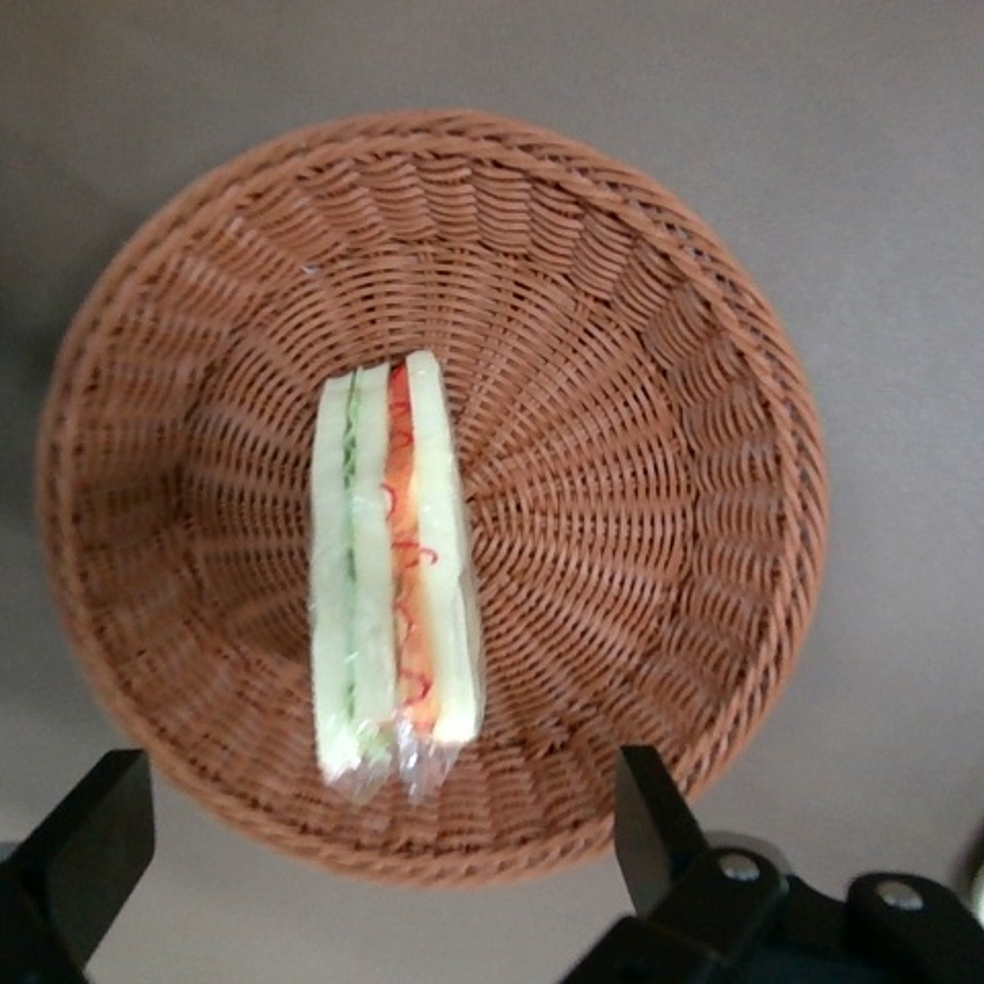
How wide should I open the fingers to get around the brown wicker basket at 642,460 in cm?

About 28.7 cm, judging by the image.

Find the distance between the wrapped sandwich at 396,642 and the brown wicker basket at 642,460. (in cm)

Best guess: 13.5 cm.

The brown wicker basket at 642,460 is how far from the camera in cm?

About 32.3 cm from the camera.

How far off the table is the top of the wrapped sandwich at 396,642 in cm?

It reaches 12.9 cm.

